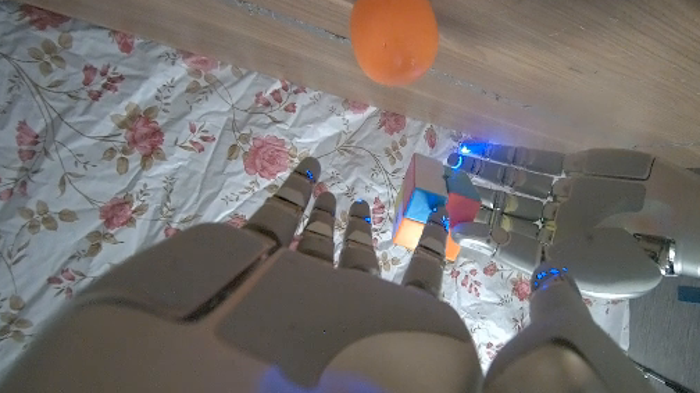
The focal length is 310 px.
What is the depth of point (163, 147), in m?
0.531
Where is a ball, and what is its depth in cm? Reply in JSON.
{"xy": [393, 32], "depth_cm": 23.6}
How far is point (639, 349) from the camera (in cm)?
194.3
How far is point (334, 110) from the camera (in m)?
0.633
